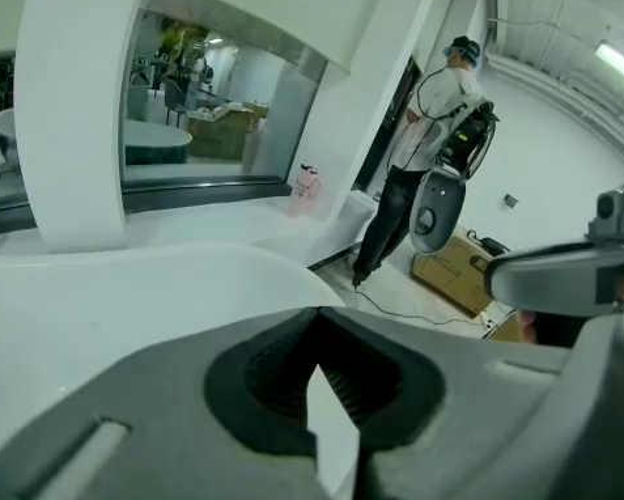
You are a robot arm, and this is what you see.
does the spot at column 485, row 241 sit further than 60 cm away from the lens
yes
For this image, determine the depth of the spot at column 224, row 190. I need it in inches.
33.3 in
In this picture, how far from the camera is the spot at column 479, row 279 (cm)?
131.6 cm
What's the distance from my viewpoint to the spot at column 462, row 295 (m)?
1.438 m
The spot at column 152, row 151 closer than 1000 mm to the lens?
yes
